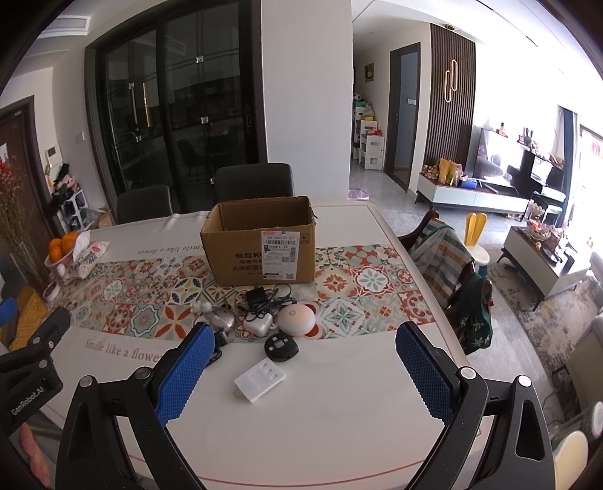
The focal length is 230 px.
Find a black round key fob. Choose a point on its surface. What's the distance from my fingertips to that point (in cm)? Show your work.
Where the fingertips would meet: pixel (307, 323), depth: about 12.9 cm
Black round key fob: pixel (280, 347), depth: about 37.7 cm
Forward = object depth - fingertip depth = 37.7 - 12.9 = 24.8 cm
Right of the fingertips: about -4.2 cm
Down from the fingertips: about 11.4 cm
Straight-line distance = sqrt(forward^2 + right^2 + down^2) = sqrt(24.8^2 + (-4.2)^2 + 11.4^2) = 27.6 cm
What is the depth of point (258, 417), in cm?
30.0
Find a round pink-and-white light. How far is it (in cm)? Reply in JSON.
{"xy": [298, 320], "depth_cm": 41.5}
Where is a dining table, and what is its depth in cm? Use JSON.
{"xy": [339, 433], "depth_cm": 27.7}
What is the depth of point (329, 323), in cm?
44.5
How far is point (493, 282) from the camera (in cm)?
146.6
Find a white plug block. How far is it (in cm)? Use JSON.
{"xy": [260, 379], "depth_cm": 33.9}
